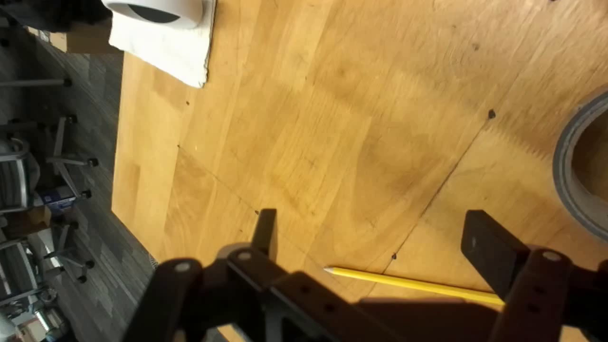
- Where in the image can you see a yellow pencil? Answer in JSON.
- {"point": [413, 283]}
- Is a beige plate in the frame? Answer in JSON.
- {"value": false}
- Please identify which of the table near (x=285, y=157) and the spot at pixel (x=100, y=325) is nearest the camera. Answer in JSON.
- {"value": "table near (x=285, y=157)"}
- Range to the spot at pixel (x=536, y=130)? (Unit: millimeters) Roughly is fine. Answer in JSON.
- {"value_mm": 225}
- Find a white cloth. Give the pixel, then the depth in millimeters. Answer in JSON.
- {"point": [164, 54], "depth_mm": 431}
